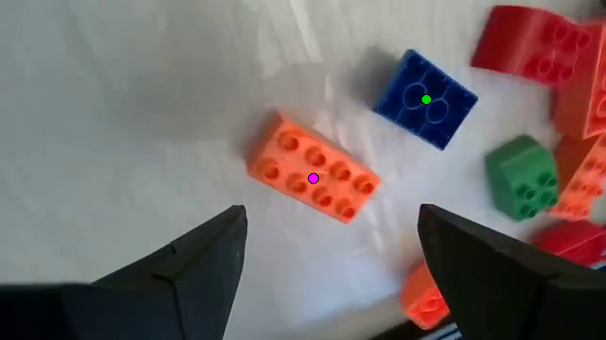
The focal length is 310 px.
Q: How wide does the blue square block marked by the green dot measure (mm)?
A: approximately 31 mm
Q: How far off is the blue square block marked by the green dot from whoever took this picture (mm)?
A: approximately 150 mm
